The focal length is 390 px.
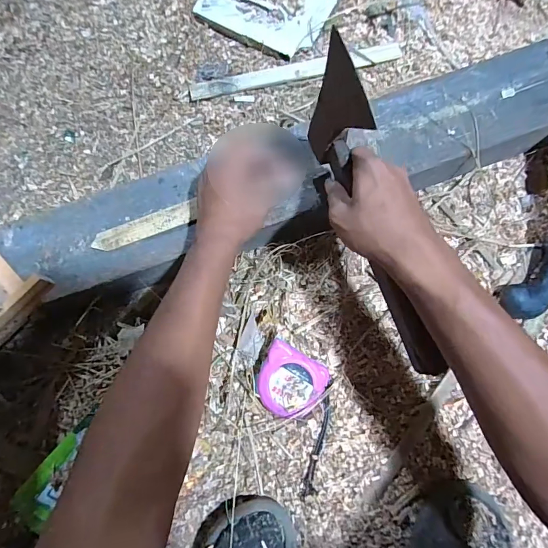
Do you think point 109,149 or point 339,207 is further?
point 109,149

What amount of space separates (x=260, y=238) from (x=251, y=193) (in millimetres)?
114

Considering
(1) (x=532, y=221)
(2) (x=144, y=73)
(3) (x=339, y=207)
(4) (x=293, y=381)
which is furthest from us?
(2) (x=144, y=73)

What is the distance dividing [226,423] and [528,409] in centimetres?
31.9

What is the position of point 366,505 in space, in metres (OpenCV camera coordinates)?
(0.105, 0.265, 0.444)

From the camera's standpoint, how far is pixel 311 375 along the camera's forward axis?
44.3cm

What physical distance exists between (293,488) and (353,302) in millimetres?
228

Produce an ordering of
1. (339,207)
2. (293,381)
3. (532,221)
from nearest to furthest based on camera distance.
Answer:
(339,207) → (293,381) → (532,221)

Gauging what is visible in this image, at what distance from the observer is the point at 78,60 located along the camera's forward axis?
1.830ft

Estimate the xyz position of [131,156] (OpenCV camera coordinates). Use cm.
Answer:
(-19.9, -16.3, 54.1)

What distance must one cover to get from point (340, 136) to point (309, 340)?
24.0 centimetres

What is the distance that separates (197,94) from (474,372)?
0.488 metres

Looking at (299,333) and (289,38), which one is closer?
(299,333)

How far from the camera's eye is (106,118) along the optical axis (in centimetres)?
55.1

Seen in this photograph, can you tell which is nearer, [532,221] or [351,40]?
[532,221]

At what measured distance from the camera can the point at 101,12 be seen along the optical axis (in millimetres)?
571

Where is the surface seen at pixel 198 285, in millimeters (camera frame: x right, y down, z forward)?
(-65, 10, 332)

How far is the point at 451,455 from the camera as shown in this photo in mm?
458

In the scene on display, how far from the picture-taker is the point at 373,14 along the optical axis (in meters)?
0.571

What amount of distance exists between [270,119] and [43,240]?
0.331 m

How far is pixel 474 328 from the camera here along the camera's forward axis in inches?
10.74

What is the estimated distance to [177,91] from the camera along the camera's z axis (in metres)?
0.558

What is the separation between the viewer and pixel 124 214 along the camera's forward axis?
451 mm
